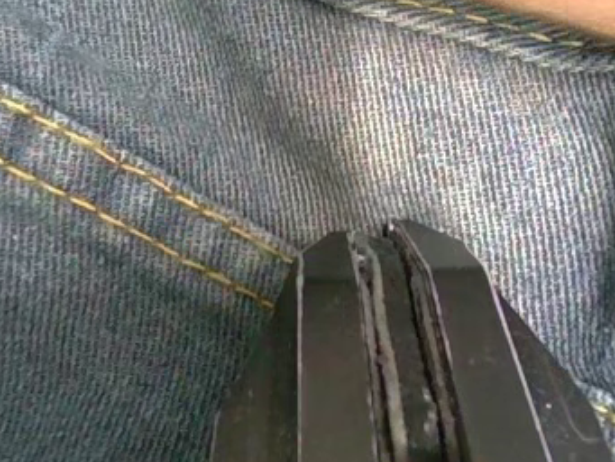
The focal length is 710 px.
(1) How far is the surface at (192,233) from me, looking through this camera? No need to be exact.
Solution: Looks like 96 mm.
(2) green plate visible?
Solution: no
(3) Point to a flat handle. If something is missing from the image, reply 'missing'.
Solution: missing
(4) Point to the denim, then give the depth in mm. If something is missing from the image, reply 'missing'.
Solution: (123,356), 94 mm
